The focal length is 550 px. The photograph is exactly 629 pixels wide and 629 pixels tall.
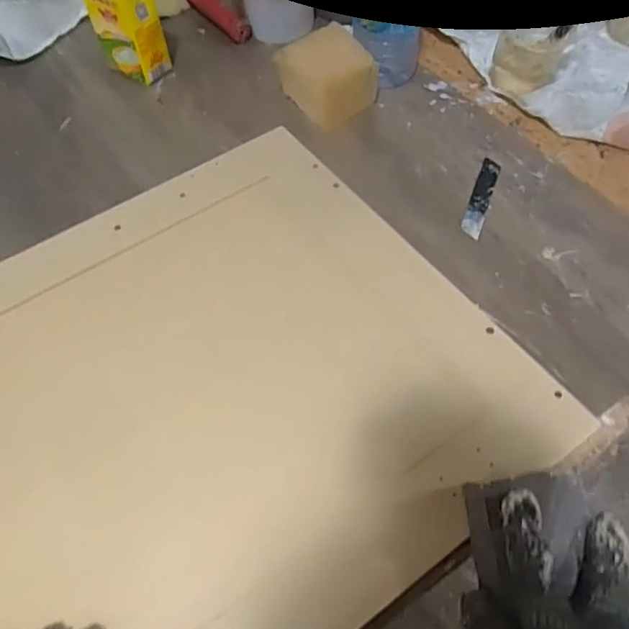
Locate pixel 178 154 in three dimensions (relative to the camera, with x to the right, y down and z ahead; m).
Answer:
(-0.136, -0.160, 0.547)

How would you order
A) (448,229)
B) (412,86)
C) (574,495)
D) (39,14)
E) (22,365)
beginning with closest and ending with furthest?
(574,495) → (22,365) → (448,229) → (412,86) → (39,14)

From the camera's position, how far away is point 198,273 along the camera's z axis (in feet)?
1.510

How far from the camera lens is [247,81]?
0.602 meters

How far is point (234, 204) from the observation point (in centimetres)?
49.1

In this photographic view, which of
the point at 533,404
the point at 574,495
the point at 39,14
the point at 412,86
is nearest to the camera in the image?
the point at 574,495

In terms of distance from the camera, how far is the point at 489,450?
356 millimetres

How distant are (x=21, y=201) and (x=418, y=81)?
423 millimetres

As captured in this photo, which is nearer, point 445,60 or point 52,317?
point 52,317

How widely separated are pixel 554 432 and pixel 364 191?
0.268 meters

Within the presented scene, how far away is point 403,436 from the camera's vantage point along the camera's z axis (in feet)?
1.213

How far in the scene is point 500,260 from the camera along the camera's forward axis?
1.507 ft

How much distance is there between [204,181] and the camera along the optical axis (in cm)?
50.5

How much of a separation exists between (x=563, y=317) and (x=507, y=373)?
8.3 cm

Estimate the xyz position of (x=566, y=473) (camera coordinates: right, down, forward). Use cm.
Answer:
(15.0, 9.5, 32.6)

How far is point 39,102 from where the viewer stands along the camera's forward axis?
0.598 metres

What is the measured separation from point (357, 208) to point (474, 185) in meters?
0.120

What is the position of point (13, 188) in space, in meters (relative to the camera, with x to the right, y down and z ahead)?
(-0.289, -0.121, 0.526)

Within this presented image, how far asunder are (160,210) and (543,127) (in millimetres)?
382

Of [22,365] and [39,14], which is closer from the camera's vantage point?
[22,365]

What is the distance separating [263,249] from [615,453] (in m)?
1.055

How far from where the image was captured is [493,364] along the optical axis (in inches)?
15.31

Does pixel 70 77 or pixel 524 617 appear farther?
pixel 70 77
